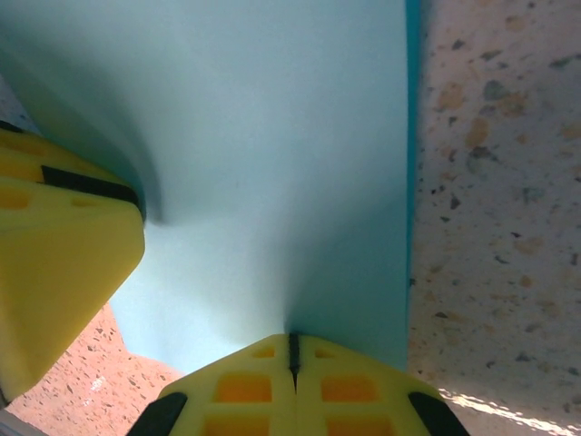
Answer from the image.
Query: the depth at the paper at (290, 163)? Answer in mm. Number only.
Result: 71
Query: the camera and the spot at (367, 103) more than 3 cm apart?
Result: Yes.
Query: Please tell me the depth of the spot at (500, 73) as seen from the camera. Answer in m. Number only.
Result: 0.052
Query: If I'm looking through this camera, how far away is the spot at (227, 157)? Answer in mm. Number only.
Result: 77
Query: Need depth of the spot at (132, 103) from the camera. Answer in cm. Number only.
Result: 8.2
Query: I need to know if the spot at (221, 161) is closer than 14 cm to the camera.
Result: Yes.
